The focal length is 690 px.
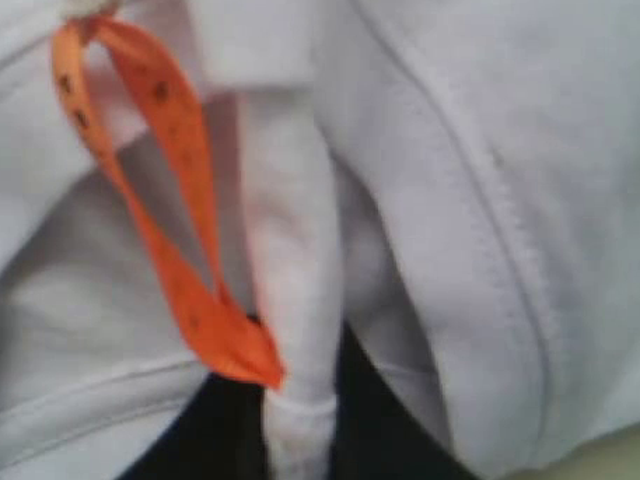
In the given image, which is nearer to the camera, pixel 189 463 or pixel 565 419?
pixel 189 463

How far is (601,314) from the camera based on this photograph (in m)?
0.120

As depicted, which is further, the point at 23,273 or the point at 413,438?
the point at 23,273

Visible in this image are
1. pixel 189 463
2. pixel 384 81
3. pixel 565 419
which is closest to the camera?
pixel 189 463

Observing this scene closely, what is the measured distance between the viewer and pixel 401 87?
103mm

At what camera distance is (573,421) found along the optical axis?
0.419 feet

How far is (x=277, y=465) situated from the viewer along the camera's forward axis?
80 mm

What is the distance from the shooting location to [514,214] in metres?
0.110

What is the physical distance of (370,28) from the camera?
0.328 feet

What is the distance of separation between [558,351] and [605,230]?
0.021 m

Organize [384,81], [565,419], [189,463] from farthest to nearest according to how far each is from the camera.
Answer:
[565,419], [384,81], [189,463]

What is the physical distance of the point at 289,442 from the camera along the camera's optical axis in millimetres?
85

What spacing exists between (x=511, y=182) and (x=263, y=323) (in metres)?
0.044

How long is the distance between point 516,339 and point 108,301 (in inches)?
2.69

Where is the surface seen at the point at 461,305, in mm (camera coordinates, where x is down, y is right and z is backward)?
(10, 22, -111)

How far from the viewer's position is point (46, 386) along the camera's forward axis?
12.3cm

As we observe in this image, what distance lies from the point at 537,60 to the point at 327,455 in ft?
0.216

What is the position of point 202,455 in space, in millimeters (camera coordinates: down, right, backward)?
(23, -13, -77)

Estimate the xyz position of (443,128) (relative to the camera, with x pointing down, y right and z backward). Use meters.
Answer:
(-0.017, 0.019, -0.105)

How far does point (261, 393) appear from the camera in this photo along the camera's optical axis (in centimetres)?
9.1

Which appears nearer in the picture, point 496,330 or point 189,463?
point 189,463
